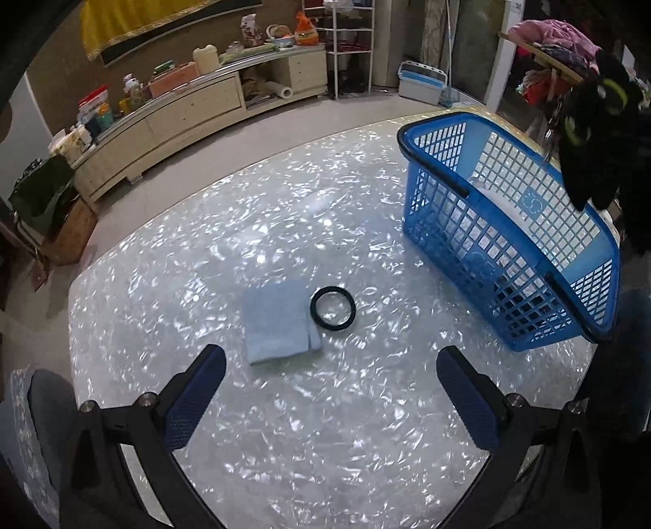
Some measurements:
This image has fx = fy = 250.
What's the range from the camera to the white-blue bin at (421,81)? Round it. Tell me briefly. Looks like 130 cm.
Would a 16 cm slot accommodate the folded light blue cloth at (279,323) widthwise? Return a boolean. True
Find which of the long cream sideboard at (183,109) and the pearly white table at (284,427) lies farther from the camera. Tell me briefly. Looks like the long cream sideboard.
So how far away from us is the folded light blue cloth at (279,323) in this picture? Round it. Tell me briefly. Looks like 24 cm.
